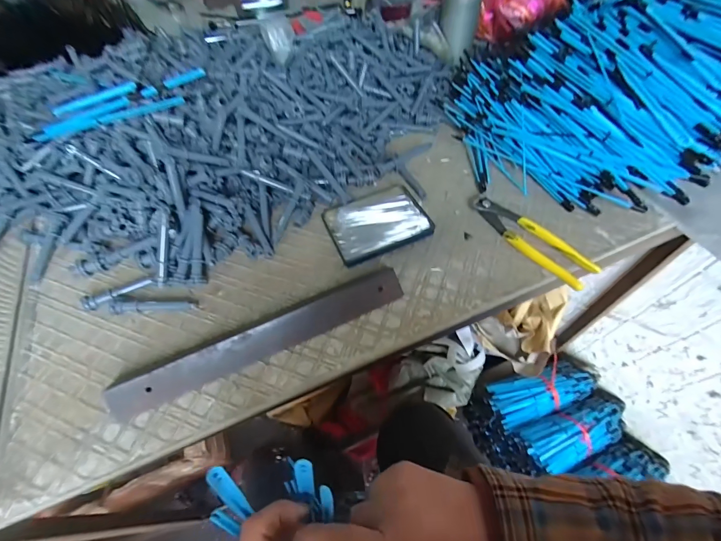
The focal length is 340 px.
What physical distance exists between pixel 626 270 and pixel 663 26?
480mm

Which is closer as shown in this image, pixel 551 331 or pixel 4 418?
pixel 4 418

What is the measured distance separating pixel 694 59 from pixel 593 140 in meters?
0.128

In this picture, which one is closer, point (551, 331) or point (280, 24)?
point (280, 24)

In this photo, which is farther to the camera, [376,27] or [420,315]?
[376,27]

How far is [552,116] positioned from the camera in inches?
18.42

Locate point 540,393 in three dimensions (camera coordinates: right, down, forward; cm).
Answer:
(45.7, 31.2, 85.8)

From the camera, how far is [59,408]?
342 mm

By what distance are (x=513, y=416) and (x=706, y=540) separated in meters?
0.666

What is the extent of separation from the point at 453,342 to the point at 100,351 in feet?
2.512

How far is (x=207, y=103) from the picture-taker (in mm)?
494

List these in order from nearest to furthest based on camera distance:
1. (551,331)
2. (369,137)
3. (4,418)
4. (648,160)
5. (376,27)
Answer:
(4,418) < (648,160) < (369,137) < (376,27) < (551,331)

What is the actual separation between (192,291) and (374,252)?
0.231m

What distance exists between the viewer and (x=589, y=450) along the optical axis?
2.620 feet

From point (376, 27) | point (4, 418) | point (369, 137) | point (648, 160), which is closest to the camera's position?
point (4, 418)

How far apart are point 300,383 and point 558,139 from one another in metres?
0.465

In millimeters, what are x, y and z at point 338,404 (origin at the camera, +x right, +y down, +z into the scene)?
(-64, 395, 999)

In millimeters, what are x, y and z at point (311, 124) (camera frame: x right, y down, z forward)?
(-74, -222, 515)

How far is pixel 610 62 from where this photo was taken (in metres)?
0.429

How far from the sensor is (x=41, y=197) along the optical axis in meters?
0.491

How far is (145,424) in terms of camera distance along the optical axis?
13.08 inches

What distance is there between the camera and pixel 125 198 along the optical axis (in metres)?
0.439

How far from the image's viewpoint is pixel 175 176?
411 millimetres
